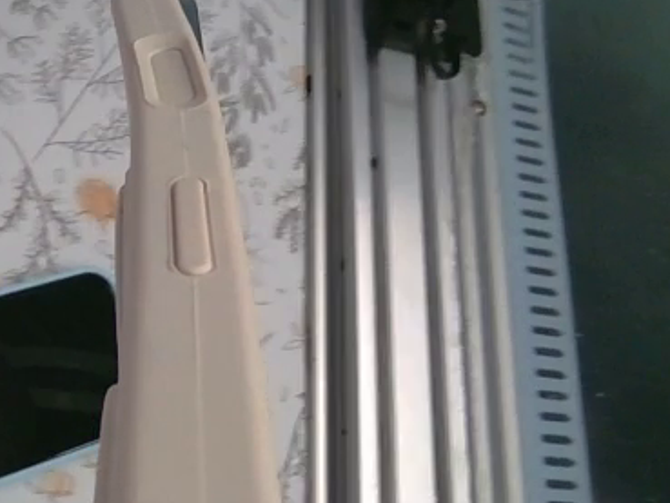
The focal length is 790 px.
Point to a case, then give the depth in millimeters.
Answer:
[189,384], 71 millimeters

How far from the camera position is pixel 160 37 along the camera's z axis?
125mm

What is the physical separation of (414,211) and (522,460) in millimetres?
134

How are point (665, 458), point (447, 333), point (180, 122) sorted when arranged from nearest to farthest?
point (180, 122) → point (447, 333) → point (665, 458)

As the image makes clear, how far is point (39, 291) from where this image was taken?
0.314m

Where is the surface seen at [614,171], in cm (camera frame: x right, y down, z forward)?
(15.8, -4.6, 50.1)

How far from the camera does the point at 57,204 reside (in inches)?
13.38

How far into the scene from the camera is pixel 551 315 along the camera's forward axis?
446 mm

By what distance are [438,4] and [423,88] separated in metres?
0.051

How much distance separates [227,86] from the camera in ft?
1.319

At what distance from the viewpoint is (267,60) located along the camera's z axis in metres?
0.419

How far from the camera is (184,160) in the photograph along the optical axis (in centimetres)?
9.9

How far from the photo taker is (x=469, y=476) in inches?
15.48

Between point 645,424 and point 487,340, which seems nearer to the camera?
point 487,340

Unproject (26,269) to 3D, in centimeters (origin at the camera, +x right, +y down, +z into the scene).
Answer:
(-13.4, 0.8, 32.4)

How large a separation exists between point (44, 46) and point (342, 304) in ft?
0.627

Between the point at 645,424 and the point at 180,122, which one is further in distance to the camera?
the point at 645,424

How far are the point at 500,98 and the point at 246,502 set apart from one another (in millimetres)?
439
